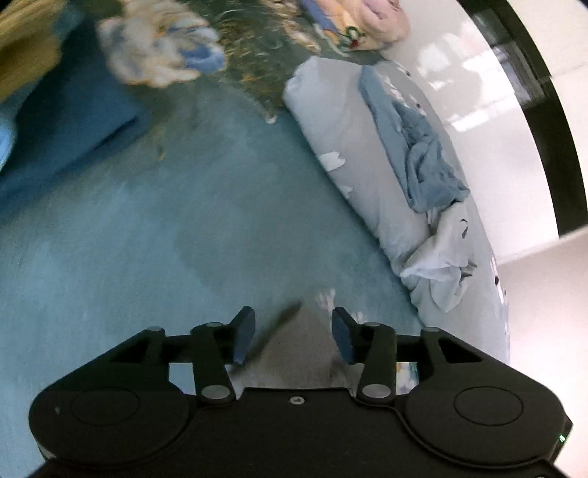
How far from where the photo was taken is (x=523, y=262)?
2.492 metres

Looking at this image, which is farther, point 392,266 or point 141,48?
point 392,266

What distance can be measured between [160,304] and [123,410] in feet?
0.434

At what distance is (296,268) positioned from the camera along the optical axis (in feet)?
0.881

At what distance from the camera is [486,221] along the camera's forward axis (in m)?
1.521

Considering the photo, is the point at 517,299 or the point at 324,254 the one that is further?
the point at 517,299

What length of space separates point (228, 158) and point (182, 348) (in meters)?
0.200

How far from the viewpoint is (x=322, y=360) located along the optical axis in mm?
257

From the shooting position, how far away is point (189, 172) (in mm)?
212

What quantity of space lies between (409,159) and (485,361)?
1.369 ft

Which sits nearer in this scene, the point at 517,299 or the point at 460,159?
the point at 460,159

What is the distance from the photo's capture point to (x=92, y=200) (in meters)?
0.147

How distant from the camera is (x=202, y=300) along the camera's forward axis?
19.0 cm

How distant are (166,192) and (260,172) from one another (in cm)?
10.6

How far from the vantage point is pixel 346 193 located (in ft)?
1.138

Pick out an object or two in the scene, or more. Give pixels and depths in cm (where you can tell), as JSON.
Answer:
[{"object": "teal floral bedspread", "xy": [147, 239], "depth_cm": 17.2}, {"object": "glossy white floor", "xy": [488, 110], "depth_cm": 111.8}, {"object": "crumpled blue cloth", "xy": [422, 161], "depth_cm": 44.6}, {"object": "dark blue folded cloth", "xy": [70, 121]}, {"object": "grey garment", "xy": [297, 353], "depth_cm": 23.9}, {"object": "pale grey rolled quilt", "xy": [352, 154], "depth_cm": 32.0}]

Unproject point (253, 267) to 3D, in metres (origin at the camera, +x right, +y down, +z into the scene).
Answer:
(-0.040, 0.018, 0.232)

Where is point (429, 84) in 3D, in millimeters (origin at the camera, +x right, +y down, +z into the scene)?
(713, -892, 1198)
